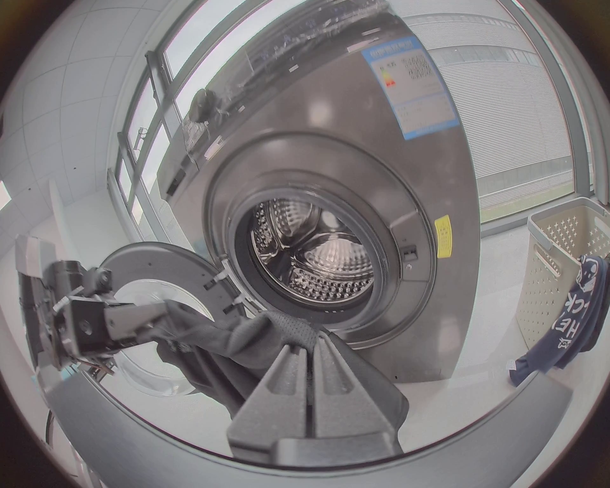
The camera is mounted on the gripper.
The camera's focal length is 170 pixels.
What depth does the camera see pixel 211,291 at in metres? 0.352
What's the depth to pixel 417,331 in metres? 0.246
Could you estimate how far pixel 407,168 is from the camera in metres? 0.153
closer to camera: pixel 227,180 or pixel 275,99? pixel 275,99
Guess how far pixel 172,251 is from the lens. Answer in metres. 0.311
I want to know how far pixel 275,151 is from the camera. Answer in metres. 0.206
